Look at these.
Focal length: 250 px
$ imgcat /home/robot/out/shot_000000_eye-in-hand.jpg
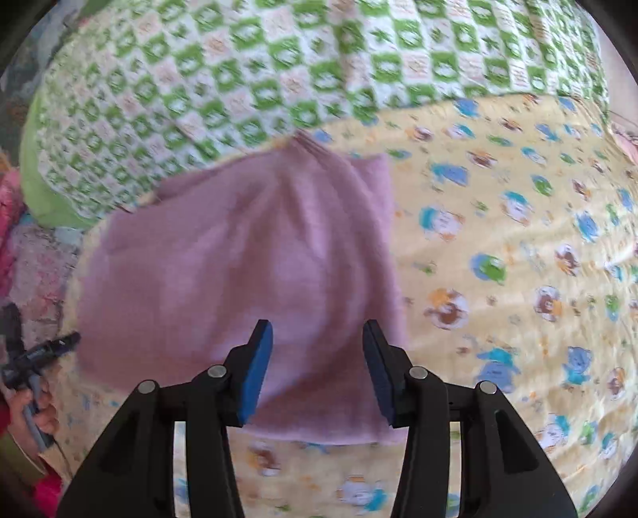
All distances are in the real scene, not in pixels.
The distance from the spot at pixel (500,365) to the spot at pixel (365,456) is 0.110 m.
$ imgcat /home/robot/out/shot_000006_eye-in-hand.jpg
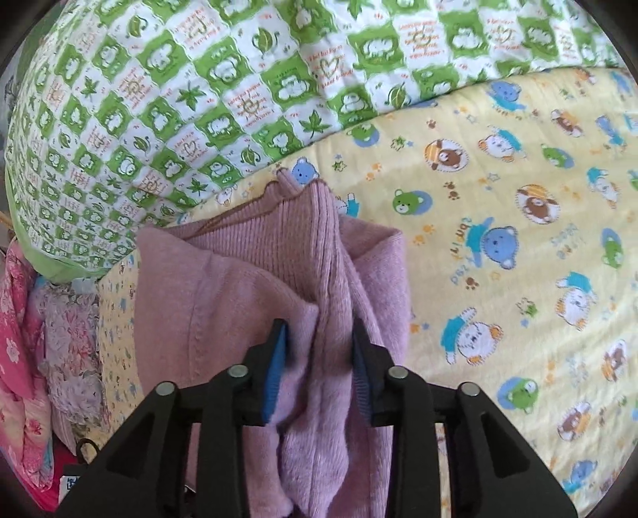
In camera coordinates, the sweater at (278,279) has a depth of 0.144 m.
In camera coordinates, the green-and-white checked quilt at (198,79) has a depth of 0.146 m.
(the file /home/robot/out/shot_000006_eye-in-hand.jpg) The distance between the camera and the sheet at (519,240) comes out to 0.110 m.
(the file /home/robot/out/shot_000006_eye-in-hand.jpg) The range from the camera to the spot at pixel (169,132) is 0.185 m.
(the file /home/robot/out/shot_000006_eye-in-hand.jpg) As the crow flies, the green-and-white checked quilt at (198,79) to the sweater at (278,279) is 0.181 m.
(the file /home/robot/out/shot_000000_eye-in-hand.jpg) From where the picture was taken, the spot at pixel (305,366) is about 0.150 m away.
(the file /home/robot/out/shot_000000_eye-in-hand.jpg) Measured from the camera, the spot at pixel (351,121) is 0.272 m away.
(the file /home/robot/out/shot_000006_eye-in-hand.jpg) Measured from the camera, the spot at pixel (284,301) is 0.126 m away.
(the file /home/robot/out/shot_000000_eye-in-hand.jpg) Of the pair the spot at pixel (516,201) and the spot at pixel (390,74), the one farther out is the spot at pixel (390,74).
